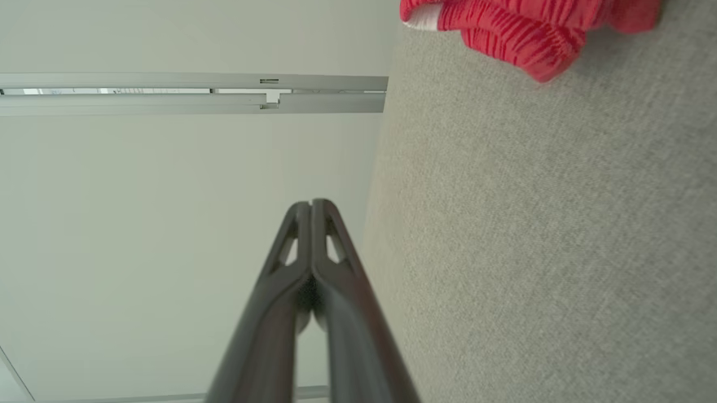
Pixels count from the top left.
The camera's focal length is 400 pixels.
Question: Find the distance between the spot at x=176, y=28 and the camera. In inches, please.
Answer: Approximately 24.5 inches.

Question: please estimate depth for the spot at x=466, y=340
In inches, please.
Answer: Roughly 10.4 inches from the viewpoint.

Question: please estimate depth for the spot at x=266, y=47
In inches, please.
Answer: The camera is 26.8 inches from the spot at x=266, y=47.

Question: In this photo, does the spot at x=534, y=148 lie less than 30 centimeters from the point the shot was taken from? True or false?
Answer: true

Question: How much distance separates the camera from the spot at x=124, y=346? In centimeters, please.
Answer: Depth: 105.8 centimeters.

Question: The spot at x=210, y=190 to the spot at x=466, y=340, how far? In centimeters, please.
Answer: approx 67.6 centimeters

